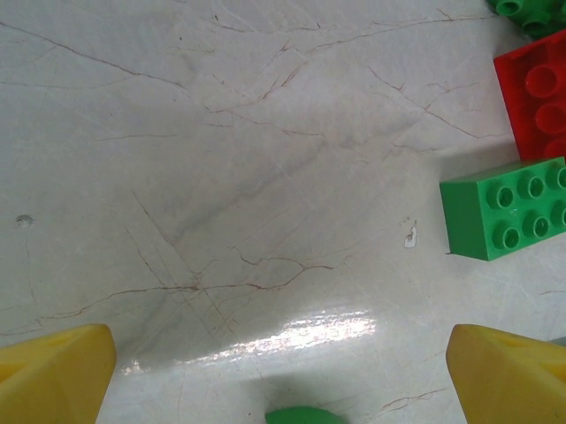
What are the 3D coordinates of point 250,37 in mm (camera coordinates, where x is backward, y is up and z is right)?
(-119, 60, -9)

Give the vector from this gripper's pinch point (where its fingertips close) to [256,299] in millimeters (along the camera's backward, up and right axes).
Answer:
(-32, 4, -8)

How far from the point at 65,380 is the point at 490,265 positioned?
166 mm

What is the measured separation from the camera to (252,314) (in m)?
0.125

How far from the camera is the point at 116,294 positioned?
11.0cm

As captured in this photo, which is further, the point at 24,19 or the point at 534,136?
the point at 534,136

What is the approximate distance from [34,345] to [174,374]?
0.052m

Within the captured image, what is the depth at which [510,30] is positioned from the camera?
6.04 inches

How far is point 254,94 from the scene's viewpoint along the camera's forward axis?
12.0cm

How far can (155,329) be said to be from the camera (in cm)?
11.5

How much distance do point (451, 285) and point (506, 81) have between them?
93 mm

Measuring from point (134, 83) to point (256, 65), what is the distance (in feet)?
0.133

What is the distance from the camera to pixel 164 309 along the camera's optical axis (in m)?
0.115

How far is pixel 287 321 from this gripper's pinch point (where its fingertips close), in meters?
0.037

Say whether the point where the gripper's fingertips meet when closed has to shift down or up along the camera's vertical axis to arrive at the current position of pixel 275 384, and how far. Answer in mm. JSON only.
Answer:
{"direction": "down", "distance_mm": 29}

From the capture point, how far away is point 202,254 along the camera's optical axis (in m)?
0.118

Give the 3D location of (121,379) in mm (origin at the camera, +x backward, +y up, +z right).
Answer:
(-112, -54, -51)

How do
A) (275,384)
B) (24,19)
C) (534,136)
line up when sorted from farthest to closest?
1. (534,136)
2. (275,384)
3. (24,19)

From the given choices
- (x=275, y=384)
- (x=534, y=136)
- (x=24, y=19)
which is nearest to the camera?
(x=24, y=19)

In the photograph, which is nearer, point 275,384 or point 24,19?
point 24,19

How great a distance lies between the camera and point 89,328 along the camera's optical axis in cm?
8.5

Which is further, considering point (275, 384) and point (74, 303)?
point (275, 384)

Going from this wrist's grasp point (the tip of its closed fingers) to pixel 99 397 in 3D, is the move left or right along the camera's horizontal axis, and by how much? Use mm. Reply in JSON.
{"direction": "left", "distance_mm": 46}

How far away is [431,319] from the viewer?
0.490 feet

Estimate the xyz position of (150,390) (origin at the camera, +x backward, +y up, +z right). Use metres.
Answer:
(-0.115, -0.060, -0.043)

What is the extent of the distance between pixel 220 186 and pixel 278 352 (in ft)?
0.212

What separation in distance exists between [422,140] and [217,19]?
9.1cm
